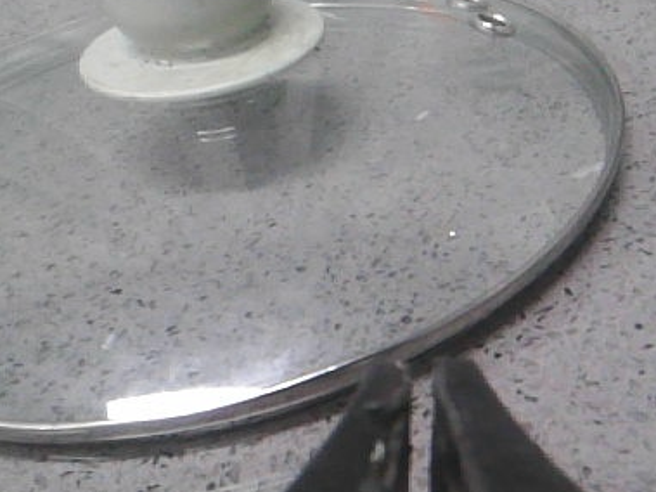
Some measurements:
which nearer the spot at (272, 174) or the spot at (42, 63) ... spot at (272, 174)
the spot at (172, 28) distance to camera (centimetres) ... 23.2
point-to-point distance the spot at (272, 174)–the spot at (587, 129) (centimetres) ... 9.7
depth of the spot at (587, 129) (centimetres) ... 25.3
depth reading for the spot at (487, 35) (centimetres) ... 31.7
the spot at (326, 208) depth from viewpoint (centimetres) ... 24.1
